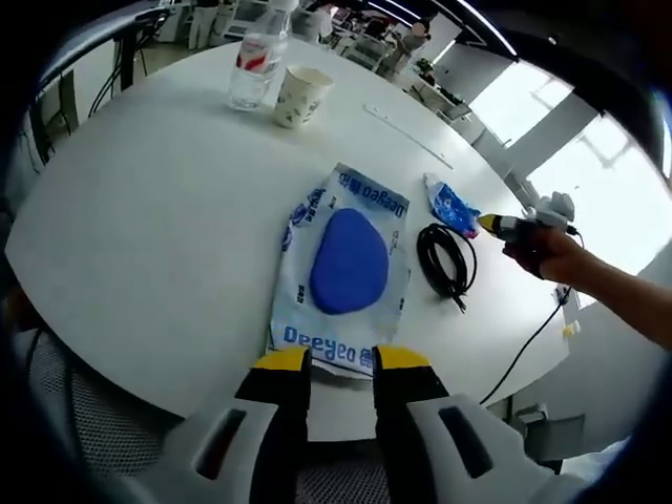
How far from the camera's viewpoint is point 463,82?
10.556ft

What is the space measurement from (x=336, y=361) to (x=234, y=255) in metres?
0.111

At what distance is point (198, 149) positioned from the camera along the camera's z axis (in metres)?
0.184

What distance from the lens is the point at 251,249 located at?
6.72 inches

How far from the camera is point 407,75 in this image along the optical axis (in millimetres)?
2257

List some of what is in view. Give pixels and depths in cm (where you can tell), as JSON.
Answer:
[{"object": "clear water bottle", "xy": [252, 65]}, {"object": "paper cup", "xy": [298, 97], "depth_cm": 21.8}, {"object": "small blue tissue pack", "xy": [452, 203], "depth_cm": 37.0}, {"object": "coiled black cable", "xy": [445, 263]}, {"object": "white tabletop", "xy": [147, 210]}]

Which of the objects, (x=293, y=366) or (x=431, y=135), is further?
(x=431, y=135)

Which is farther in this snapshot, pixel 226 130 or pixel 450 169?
pixel 450 169

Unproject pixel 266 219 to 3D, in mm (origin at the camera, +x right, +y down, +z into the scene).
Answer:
(-68, -27, 189)

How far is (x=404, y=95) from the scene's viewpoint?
30.75 inches

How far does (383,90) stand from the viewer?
63.0cm

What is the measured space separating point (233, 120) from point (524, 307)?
72.6cm

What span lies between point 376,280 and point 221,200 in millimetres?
163

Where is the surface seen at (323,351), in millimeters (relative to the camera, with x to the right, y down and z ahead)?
(-13, 69, 141)

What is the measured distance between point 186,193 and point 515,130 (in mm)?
3811

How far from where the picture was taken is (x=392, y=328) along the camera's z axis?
199 mm

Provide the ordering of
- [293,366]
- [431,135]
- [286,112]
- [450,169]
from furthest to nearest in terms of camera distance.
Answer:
[431,135] > [450,169] > [286,112] > [293,366]

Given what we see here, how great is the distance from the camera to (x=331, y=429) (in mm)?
131
